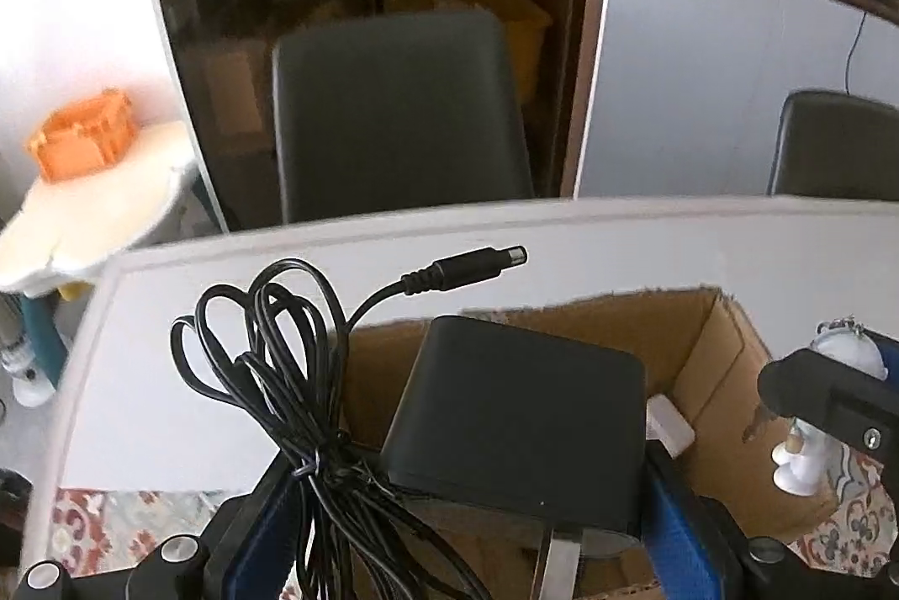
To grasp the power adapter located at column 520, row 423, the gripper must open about 48 millimeters.
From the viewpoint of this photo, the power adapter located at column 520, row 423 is 93 millimeters away.
